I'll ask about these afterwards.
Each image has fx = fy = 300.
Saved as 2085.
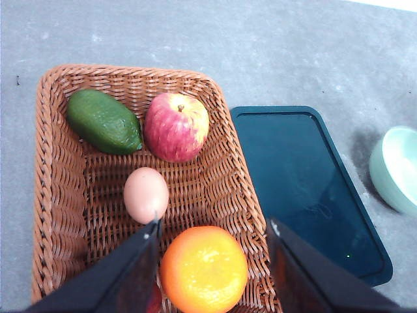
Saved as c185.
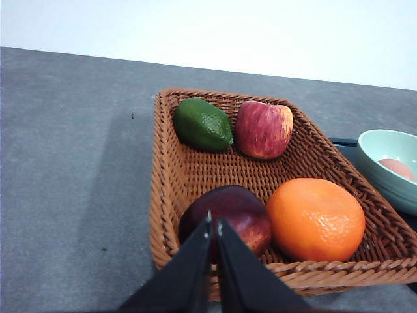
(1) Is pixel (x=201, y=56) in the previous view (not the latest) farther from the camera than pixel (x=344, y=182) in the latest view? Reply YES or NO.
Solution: YES
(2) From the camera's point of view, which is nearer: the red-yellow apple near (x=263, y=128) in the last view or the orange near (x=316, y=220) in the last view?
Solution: the orange
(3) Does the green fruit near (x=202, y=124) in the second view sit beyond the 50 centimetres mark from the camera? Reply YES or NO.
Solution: NO
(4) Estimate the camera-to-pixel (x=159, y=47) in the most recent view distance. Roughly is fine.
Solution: about 68 centimetres
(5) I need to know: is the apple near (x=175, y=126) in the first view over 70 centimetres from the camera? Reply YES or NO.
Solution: NO
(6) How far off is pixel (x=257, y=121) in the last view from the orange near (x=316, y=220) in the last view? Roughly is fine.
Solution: about 15 centimetres
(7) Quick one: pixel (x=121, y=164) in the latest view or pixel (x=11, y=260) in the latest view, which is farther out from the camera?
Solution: pixel (x=121, y=164) in the latest view
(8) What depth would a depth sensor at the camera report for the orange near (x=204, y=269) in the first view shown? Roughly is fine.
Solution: about 25 centimetres
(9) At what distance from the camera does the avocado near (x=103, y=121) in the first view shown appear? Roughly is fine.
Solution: about 30 centimetres
